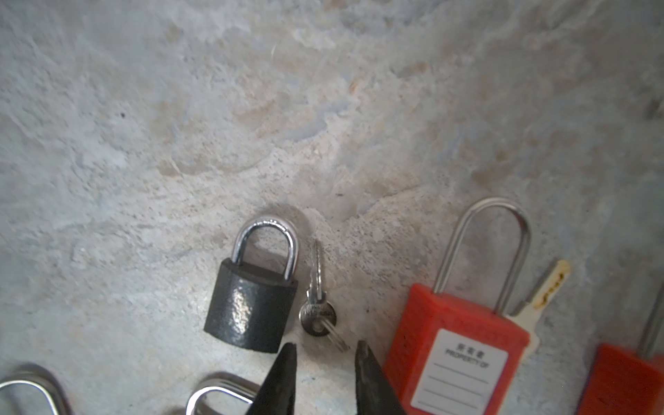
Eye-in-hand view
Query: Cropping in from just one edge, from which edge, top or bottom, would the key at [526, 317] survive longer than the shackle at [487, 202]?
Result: Top
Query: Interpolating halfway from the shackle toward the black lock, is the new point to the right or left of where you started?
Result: Left
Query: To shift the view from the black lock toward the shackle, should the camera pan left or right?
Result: Right
